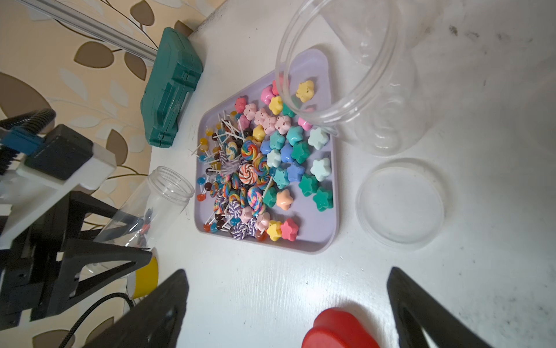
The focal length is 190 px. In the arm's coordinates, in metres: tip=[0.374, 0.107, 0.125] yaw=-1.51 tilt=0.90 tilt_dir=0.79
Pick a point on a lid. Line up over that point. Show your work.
Lid: at (400, 195)
Spot straight below the gripper: (363, 245)
Gap right in the image ~ 0.034 m
Gap up in the image ~ 0.044 m
Image right, in the arm's axes = (cos(yaw), sin(yaw)) = (cos(-1.51), sin(-1.51)) = (0.061, -0.998)
Image up, in the arm's axes = (-sin(yaw), cos(yaw)) = (0.998, 0.061)
Move = gap right * image right + gap up * image up = 0.034 * (0.061, -0.998) + 0.044 * (0.998, 0.061) = (0.046, -0.031) m
Target = tip + move = (0.374, 0.107) + (0.046, -0.031) = (0.420, 0.076) m
Length of the move = sqrt(0.046**2 + (-0.031)**2) = 0.055 m
Lined up already (within 0.02 m)? 0.055 >= 0.02, so no
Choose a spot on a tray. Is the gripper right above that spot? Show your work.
Tray: at (317, 224)
Spot straight below the gripper: (363, 245)
Gap right in the image ~ -0.048 m
Gap up in the image ~ 0.016 m
Image right, in the arm's axes = (cos(yaw), sin(yaw)) = (cos(-1.51), sin(-1.51)) = (0.061, -0.998)
Image up, in the arm's axes = (-sin(yaw), cos(yaw)) = (0.998, 0.061)
Move = gap right * image right + gap up * image up = -0.048 * (0.061, -0.998) + 0.016 * (0.998, 0.061) = (0.013, 0.049) m
Target = tip + move = (0.374, 0.107) + (0.013, 0.049) = (0.387, 0.156) m
Length of the move = sqrt(0.013**2 + 0.049**2) = 0.051 m
Lined up (within 0.02 m)? 0.051 >= 0.02, so no
